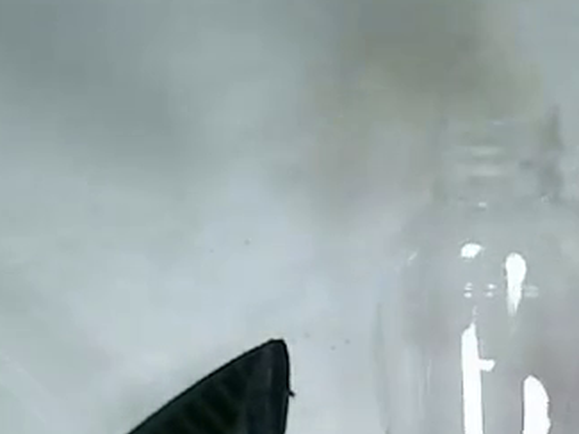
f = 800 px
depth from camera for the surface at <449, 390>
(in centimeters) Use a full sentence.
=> The camera sees the surface at <449, 390> at a depth of 17.0 cm.
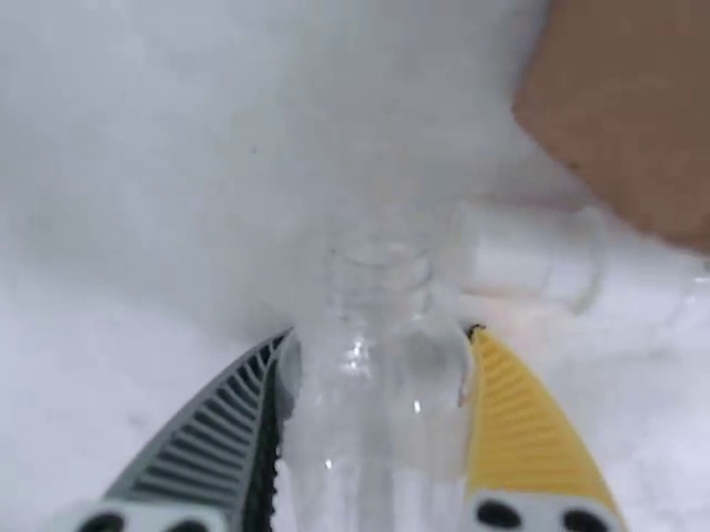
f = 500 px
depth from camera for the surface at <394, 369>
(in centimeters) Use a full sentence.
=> The camera sees the surface at <394, 369> at a depth of 13.1 cm.
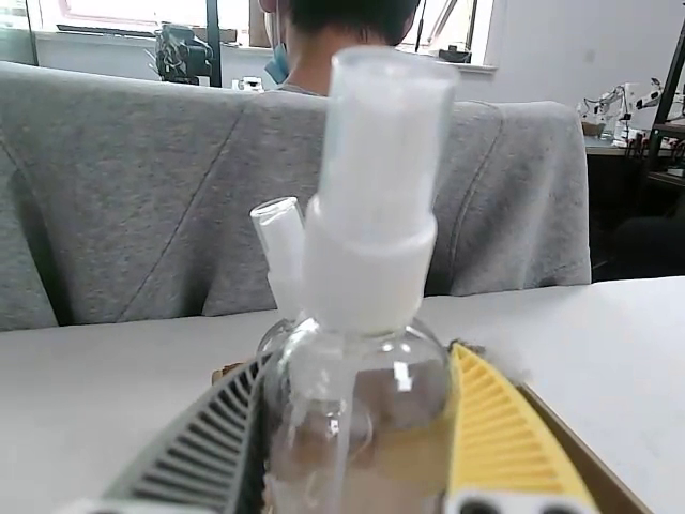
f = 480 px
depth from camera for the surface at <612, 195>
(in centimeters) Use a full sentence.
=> The camera sees the surface at <612, 195> at a depth of 185.6 cm.
